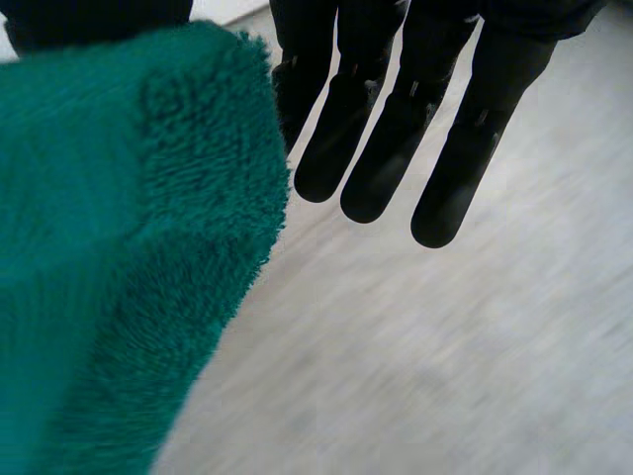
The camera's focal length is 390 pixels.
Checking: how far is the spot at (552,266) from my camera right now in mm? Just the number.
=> 621
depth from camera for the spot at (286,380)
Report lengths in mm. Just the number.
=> 550
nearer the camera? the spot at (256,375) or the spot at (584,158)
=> spot at (256,375)
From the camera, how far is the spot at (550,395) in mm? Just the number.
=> 525
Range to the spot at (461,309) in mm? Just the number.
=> 595
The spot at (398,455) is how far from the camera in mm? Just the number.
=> 498
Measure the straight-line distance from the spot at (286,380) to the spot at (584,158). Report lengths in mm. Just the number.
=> 672
